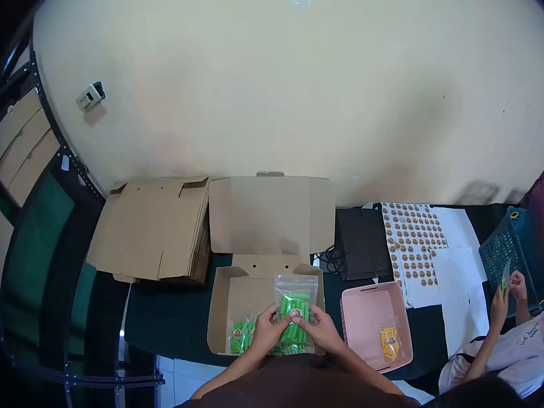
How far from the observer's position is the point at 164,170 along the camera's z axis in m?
0.732

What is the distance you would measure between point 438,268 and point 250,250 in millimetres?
818

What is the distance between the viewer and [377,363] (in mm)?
490

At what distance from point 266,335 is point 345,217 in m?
0.619

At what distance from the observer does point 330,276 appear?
0.712m

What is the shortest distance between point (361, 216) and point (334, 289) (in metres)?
0.353

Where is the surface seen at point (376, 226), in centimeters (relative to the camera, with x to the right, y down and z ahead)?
(45.0, 9.9, 81.6)

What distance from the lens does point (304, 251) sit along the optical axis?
789mm

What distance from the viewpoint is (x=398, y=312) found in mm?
568

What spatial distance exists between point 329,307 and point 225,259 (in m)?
0.435

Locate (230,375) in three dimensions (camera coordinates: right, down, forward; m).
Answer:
(-0.098, 0.357, 0.322)

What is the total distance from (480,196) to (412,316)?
0.935m

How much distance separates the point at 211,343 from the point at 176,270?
0.860 ft

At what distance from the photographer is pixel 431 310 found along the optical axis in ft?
1.813

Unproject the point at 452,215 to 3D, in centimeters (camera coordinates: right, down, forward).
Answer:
(100.2, 6.0, 83.7)

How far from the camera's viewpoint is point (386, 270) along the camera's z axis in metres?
0.681

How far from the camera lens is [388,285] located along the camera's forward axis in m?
0.648

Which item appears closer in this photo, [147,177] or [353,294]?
[353,294]

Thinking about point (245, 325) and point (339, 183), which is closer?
point (245, 325)

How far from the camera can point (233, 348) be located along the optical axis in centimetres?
55.9
